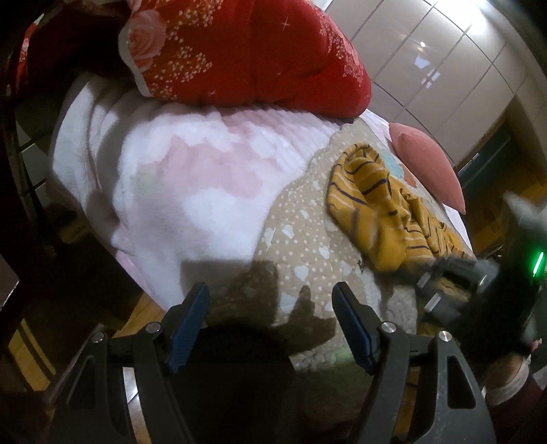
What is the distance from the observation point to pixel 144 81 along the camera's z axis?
145 millimetres

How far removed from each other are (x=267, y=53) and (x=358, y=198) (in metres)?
0.228

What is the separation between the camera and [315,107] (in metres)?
0.399

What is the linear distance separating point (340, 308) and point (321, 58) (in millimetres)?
378

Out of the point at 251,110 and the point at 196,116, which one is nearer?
the point at 196,116

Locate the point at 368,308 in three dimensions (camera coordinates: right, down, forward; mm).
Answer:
(46, 38, 87)

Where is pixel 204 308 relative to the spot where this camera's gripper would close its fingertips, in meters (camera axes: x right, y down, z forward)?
(-0.034, 0.006, -0.033)

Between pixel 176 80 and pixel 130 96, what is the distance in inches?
3.63

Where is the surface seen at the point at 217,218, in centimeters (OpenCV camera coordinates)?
(-4.6, -0.8, 17.2)

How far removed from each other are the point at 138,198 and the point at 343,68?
0.421 m

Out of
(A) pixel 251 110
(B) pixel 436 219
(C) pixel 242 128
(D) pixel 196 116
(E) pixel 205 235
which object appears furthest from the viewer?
(B) pixel 436 219

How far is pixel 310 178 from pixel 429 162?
637 millimetres

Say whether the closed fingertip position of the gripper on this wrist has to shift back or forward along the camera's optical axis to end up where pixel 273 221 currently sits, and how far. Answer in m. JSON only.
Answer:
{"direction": "forward", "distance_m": 0.057}

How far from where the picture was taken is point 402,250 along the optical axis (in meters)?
0.186

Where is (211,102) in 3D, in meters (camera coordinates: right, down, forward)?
(-0.084, -0.176, 0.249)

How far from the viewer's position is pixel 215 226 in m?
0.169

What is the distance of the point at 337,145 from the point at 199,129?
0.855 feet

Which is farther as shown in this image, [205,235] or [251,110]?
[251,110]

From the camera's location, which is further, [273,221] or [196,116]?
[196,116]

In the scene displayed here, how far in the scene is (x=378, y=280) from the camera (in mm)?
200

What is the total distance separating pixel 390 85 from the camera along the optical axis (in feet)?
5.022

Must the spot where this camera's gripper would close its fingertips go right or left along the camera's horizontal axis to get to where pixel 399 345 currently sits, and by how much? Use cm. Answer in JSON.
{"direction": "right", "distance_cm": 4.9}

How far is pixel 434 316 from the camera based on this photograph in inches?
4.92

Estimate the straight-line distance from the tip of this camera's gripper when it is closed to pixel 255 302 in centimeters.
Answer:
3.1

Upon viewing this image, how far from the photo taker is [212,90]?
0.223 meters

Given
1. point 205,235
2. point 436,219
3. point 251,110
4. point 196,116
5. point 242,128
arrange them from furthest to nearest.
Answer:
point 436,219, point 251,110, point 242,128, point 196,116, point 205,235

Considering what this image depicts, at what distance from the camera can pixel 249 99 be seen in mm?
298
